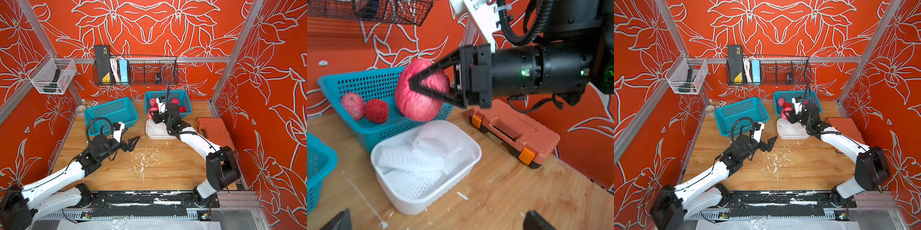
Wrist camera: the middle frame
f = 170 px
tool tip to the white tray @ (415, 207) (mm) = 234
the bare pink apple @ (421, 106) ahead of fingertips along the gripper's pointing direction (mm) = 153
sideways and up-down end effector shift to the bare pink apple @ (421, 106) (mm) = 23 left, 0 up
